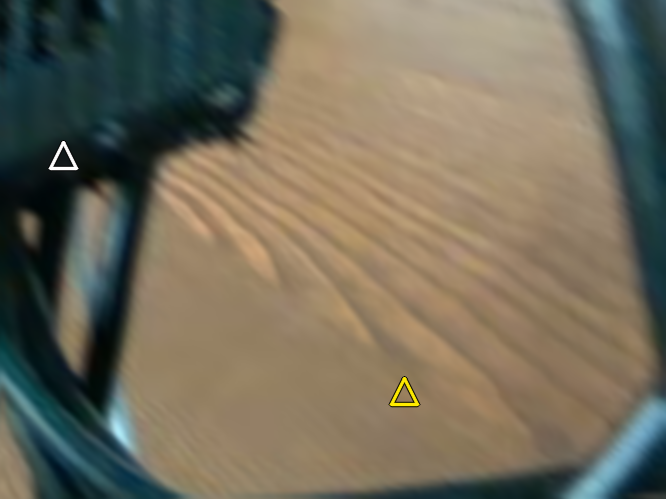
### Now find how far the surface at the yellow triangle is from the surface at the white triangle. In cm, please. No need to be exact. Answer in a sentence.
Going straight from the surface at the white triangle to the surface at the yellow triangle covers 36 cm.

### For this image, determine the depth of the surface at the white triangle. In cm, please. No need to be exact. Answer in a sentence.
The distance from the camera to the surface at the white triangle is 11 cm.

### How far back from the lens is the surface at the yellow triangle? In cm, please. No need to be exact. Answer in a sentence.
The distance between the lens and the surface at the yellow triangle is 46 cm.

